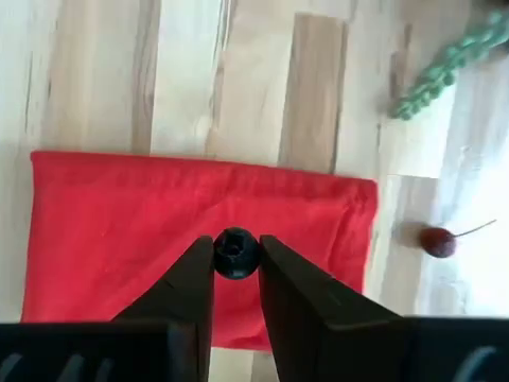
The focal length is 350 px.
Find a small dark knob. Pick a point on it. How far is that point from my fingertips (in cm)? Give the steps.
Where the fingertips would meet: pixel (240, 250), depth: about 10.9 cm
Small dark knob: pixel (237, 245), depth: about 9.9 cm
Forward = object depth - fingertip depth = 9.9 - 10.9 = -1.0 cm
Right of the fingertips: about -0.2 cm
Down from the fingertips: about -0.3 cm
Total distance = sqrt(forward^2 + right^2 + down^2) = sqrt((-1.0)^2 + (-0.2)^2 + (-0.3)^2) = 1.1 cm
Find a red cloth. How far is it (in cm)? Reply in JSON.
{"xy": [126, 208], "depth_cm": 21.6}
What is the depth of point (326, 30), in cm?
23.1
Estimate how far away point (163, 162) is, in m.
0.218
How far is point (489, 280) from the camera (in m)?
0.286
